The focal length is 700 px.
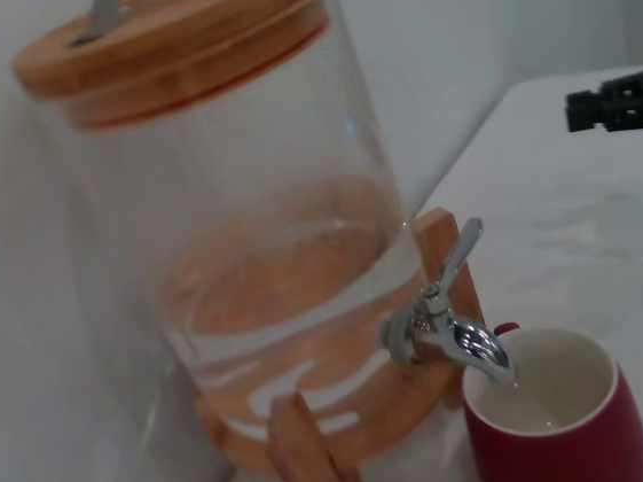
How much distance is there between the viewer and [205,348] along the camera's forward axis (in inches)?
14.96

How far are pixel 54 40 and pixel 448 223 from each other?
9.33 inches

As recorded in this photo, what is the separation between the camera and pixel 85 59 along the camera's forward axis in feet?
0.891

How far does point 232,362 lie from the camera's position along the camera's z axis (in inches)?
14.93

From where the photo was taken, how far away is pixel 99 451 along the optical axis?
0.426m

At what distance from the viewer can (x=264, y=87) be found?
318 mm

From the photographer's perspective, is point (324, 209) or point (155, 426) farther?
point (155, 426)

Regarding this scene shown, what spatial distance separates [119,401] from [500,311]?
30.5cm

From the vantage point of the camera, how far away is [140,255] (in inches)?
14.60

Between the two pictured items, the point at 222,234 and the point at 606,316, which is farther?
the point at 606,316

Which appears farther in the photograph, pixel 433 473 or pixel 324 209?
pixel 433 473

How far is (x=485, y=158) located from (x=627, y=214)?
19.6 cm

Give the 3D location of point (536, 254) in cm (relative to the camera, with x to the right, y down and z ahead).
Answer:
(18.7, 1.1, 61.3)

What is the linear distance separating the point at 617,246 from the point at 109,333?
0.410m

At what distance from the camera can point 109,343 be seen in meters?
0.422

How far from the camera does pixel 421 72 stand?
71.9cm

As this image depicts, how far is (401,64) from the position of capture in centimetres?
68.8

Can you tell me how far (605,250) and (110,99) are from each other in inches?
17.58

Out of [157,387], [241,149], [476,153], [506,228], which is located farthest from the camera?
[476,153]

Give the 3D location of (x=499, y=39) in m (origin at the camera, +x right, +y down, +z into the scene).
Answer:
(0.213, -0.242, 0.846)

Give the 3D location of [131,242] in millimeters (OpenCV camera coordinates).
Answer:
(-100, 1, 367)

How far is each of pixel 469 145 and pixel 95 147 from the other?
57.2 cm

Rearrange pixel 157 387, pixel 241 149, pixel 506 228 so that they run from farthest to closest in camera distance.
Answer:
pixel 506 228
pixel 157 387
pixel 241 149
